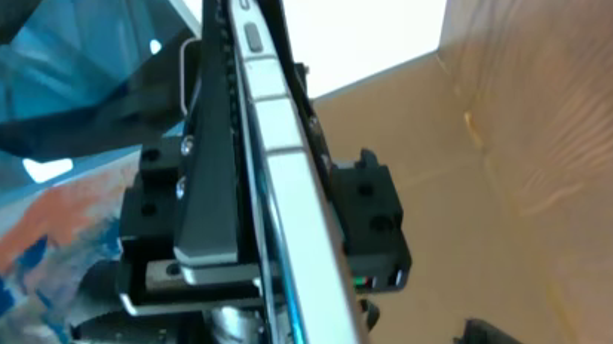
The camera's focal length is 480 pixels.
Q1. Answer this for the image: point x=589, y=252 closer to the camera than point x=100, y=323? Answer yes or no.
A1. no

Q2. Of point x=221, y=328 and point x=561, y=232, is the latter farther from the camera? Answer yes or no.
A2. yes

Q3. What's the distance to point x=383, y=132 from the camera position (cm)?
A3. 93.2 cm

Q4. How far back from the lens is point x=587, y=340 (cm)?
A4. 73.4 cm

